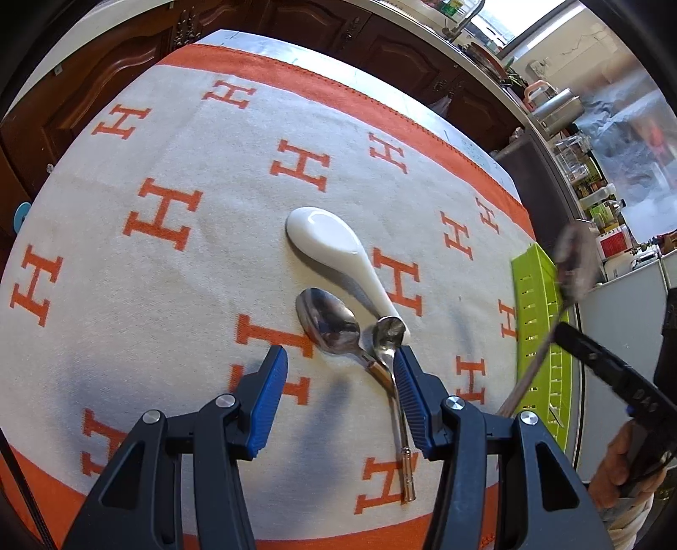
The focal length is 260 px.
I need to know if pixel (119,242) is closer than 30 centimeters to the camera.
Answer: yes
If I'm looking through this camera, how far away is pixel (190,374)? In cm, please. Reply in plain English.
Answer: Seen from the camera, pixel (190,374) lies at a depth of 11.6 centimeters.
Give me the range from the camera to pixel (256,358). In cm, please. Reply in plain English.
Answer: The camera's distance to pixel (256,358) comes out to 13.5 centimeters.
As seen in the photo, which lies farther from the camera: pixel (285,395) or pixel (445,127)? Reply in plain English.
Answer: Looking at pixel (285,395) and pixel (445,127), the one further back is pixel (445,127).
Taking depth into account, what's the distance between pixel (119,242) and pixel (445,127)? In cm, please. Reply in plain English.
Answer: Taking depth into account, pixel (119,242) and pixel (445,127) are 48.8 centimeters apart.
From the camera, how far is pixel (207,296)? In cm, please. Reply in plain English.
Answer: The depth of pixel (207,296) is 13.3 centimeters.
